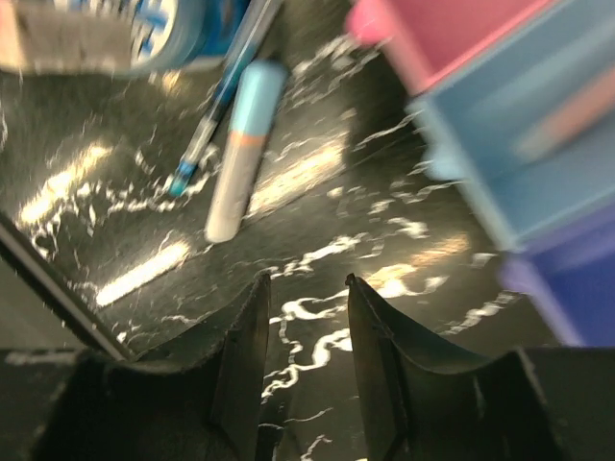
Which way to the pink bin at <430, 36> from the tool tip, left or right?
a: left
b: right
b
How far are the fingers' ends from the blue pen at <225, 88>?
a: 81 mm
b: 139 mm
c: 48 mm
b
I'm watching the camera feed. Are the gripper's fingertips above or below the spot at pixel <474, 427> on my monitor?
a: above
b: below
a
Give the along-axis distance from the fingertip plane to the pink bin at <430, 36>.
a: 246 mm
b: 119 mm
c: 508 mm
b
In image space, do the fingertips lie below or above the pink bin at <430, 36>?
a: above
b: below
b
